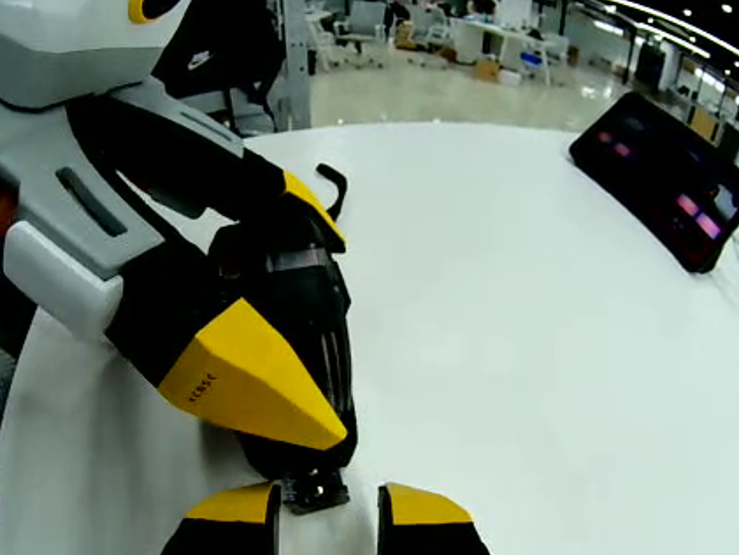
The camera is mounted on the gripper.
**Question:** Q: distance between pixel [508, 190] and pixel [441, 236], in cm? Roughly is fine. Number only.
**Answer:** 11

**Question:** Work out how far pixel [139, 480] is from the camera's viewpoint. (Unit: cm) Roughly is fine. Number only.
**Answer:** 14

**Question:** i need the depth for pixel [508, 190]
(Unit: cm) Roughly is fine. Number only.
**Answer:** 33

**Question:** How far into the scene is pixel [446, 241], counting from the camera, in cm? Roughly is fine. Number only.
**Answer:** 27

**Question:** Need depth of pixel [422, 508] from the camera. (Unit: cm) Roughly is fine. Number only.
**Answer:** 8

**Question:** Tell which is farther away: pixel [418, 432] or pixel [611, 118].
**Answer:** pixel [611, 118]

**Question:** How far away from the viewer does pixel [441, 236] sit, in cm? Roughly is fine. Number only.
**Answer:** 27

